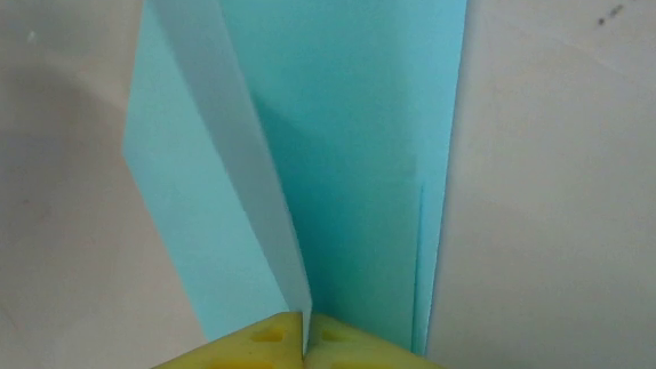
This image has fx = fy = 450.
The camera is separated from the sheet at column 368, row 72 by 8.9 centimetres.
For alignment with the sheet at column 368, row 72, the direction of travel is right.
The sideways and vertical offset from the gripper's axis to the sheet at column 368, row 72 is 1.3 centimetres to the right and 5.0 centimetres up.
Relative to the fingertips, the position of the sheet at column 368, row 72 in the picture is higher.
